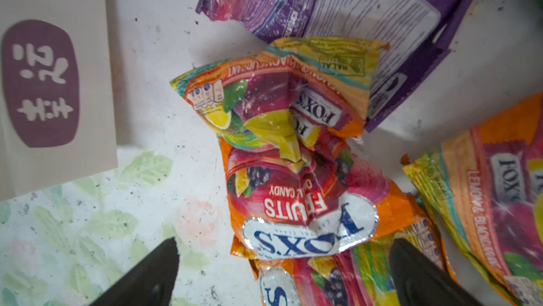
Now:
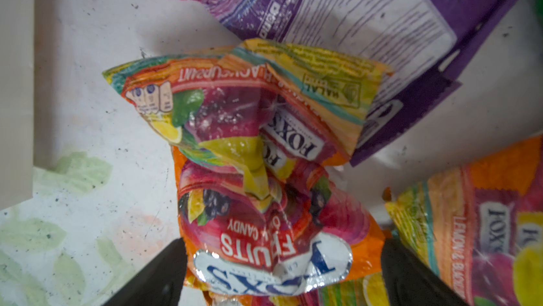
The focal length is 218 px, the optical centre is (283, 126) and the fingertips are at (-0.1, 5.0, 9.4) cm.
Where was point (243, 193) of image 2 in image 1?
[280, 162]
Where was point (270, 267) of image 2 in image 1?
[306, 221]
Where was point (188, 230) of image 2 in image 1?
[237, 204]
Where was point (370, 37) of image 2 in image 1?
[370, 24]
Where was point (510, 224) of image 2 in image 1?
[522, 172]
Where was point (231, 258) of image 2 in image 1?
[274, 218]
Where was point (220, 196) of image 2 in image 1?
[261, 169]
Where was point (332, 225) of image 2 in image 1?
[356, 185]
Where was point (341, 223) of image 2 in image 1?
[364, 184]
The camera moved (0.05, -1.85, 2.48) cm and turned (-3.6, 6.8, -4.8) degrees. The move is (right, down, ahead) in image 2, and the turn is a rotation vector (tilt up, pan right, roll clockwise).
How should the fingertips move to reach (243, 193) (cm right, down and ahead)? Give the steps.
Match in image 1: (280, 162)
Lens distortion: small
Without the rotation = (280, 162) rotated by (3.6, -6.8, 4.8) degrees = (252, 147)
Parallax in y = 147 - 193 = -46 px
Pixels from centre = 147 - 126 = 21 px
Depth = (focal length * move down - pixels from centre * move ahead) / parallax = (218 * (-1.85) - 21 * 2.48) / (-46) = (-403.3 - 52.08) / (-46) = -455.38 / (-46) = 9.9 cm
Right of the camera ≈ -1.8 cm
Down from the camera ≈ 2.8 cm
Offset = (right, down, depth) - fingertips = (-1.8, 2.8, 9.9) - (-0.1, 5.0, 9.4) = (-1.7, -2.2, 0.5) cm
Between the fingers? maybe
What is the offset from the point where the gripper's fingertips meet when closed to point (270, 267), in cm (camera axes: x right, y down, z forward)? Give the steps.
Match in image 1: (306, 221)
Lens distortion: small
Without the rotation = (306, 221) rotated by (3.6, -6.8, 4.8) degrees = (273, 205)
Parallax in y = 205 - 267 = -62 px
Pixels from centre = 205 - 126 = 79 px
Depth = (focal length * move down - pixels from centre * move ahead) / parallax = (218 * (-1.85) - 79 * 2.48) / (-62) = (-403.3 - 195.92) / (-62) = -599.22 / (-62) = 9.7 cm
Right of the camera ≈ -0.6 cm
Down from the camera ≈ 5.8 cm
Offset = (right, down, depth) - fingertips = (-0.6, 5.8, 9.7) - (-0.1, 5.0, 9.4) = (-0.5, 0.8, 0.3) cm
Between the fingers? yes
